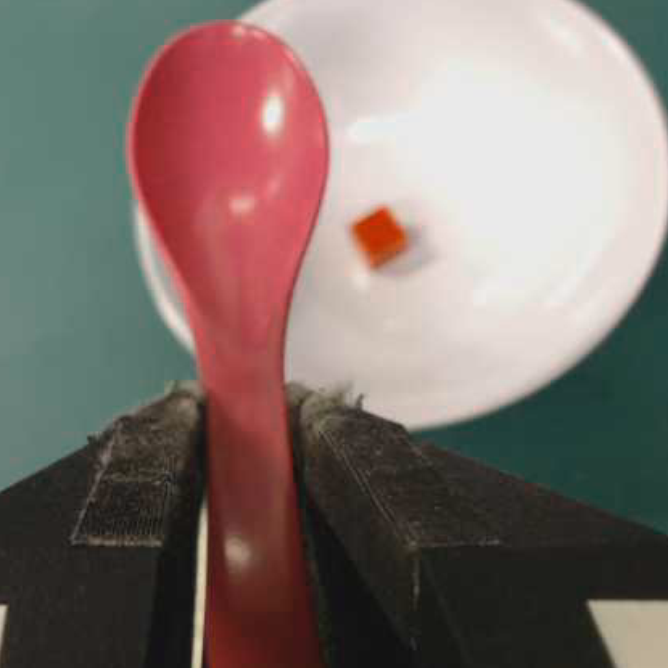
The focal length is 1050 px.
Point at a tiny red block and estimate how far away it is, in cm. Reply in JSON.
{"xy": [379, 235], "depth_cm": 34.5}
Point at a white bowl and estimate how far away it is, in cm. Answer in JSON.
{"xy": [528, 324], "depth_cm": 31.6}
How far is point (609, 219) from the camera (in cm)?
30.6
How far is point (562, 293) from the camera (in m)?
0.312
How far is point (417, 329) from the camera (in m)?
0.344
